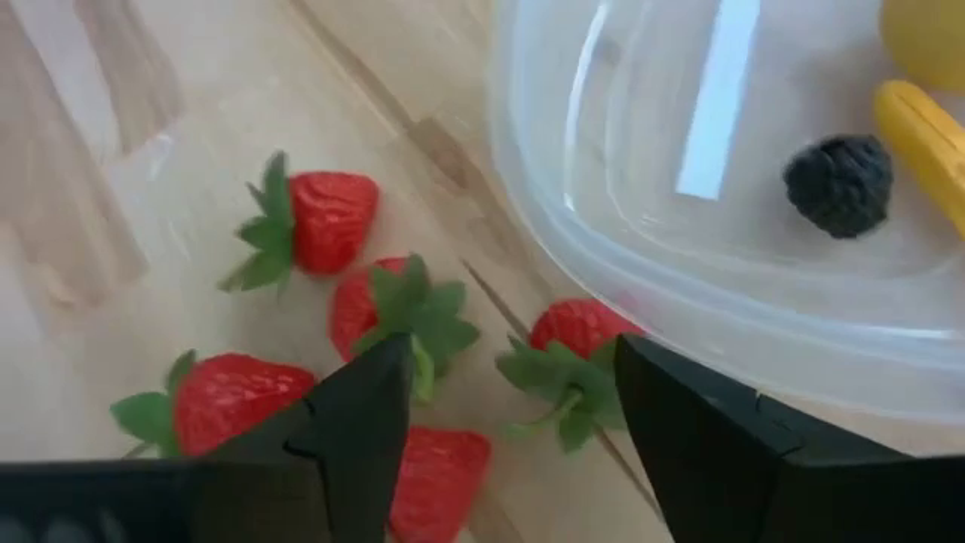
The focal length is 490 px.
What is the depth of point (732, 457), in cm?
6.7
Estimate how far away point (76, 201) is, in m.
0.181
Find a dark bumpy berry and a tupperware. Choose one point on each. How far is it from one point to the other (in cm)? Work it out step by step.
Dark bumpy berry: at (840, 184), depth ≈ 12.3 cm
Tupperware: at (662, 287), depth ≈ 14.1 cm
Difference across the image ≈ 4.7 cm
Depth difference = 14.1 - 12.3 = 1.8 cm
Total distance = √(difference across the image² + depth difference²) = √(4.7² + 1.8²) = 5.0 cm
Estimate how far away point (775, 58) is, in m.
0.156
